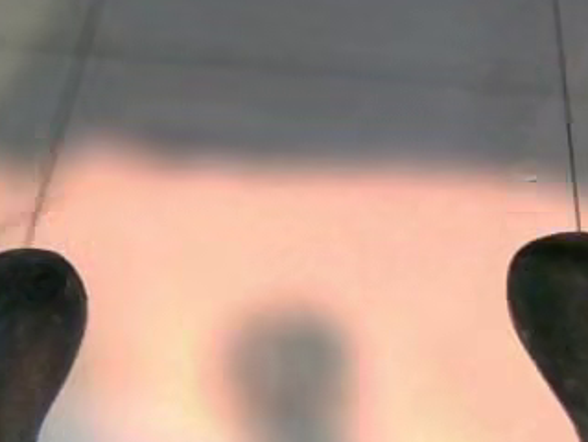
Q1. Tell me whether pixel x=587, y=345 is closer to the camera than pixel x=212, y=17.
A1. yes

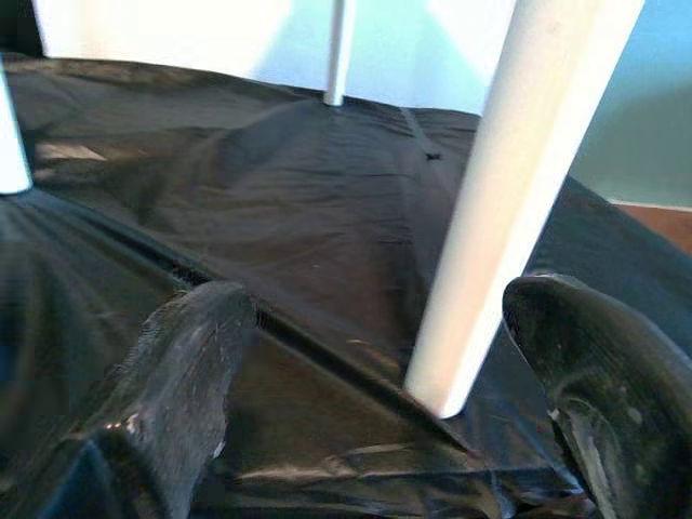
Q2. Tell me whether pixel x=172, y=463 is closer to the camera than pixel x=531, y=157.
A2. yes

